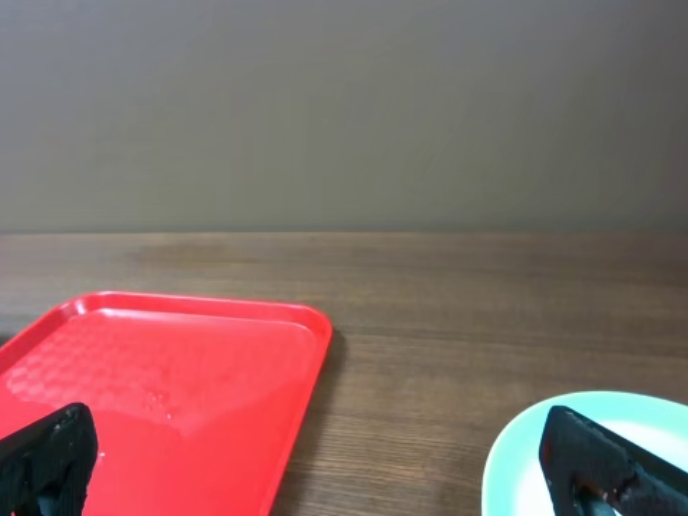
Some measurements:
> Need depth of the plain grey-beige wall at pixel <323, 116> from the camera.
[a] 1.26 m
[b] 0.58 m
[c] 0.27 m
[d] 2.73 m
b
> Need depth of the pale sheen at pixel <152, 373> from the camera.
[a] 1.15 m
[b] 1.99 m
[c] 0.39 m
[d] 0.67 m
c
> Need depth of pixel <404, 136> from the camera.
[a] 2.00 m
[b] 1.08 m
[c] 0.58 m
c
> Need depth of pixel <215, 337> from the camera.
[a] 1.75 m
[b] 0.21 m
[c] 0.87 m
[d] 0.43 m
d
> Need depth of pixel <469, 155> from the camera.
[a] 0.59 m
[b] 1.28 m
a
